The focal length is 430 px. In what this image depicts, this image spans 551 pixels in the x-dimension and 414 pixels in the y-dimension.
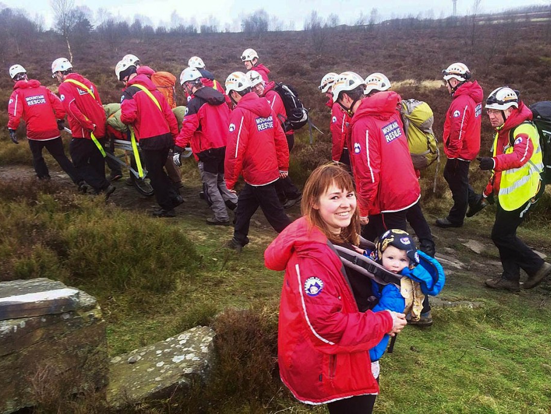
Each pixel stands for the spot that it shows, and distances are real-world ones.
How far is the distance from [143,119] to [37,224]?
210cm

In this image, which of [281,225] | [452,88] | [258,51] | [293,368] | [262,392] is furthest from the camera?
[258,51]

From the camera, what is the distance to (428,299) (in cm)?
402

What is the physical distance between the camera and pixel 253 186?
538 centimetres

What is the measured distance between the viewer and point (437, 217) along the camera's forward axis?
25.7 feet

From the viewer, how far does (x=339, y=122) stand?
659 cm

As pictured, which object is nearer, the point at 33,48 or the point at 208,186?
the point at 208,186

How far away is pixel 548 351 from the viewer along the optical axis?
12.3 feet

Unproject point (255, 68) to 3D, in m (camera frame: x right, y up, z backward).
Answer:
(-0.39, 2.72, -8.53)

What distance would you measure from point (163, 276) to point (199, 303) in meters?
0.54

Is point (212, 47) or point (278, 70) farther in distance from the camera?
point (212, 47)

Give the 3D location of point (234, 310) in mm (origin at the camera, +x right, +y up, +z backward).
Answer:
(-331, -846, -3547)

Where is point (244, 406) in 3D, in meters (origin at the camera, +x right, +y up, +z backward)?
(-0.20, -1.27, -2.76)

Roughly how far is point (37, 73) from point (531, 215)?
28661 millimetres

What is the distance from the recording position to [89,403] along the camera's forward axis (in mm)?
2405

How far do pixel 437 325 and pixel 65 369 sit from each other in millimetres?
3178

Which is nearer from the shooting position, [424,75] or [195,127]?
[195,127]

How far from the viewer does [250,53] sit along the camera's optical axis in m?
8.41

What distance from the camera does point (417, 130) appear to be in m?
5.51

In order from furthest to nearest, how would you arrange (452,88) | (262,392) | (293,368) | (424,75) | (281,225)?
(424,75) → (452,88) → (281,225) → (262,392) → (293,368)

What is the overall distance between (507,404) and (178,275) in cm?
322

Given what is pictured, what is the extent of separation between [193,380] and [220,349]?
0.99ft

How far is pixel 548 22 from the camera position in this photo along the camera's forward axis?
124ft
